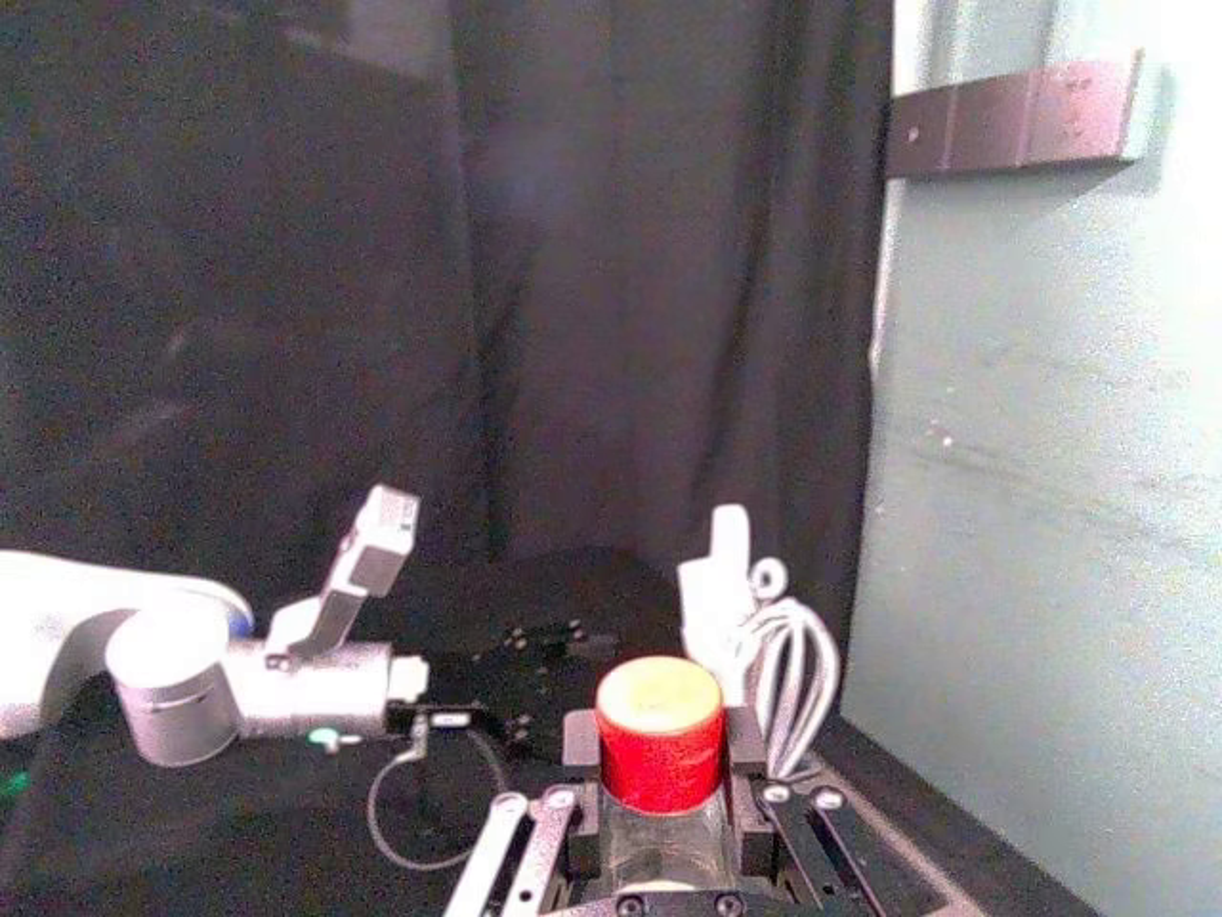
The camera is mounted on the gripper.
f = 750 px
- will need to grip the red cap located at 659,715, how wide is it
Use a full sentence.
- The red cap located at 659,715 is roughly 2.5 centimeters across.
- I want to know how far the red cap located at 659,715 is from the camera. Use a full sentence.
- In this image, the depth of the red cap located at 659,715 is roughly 15.3 centimeters.
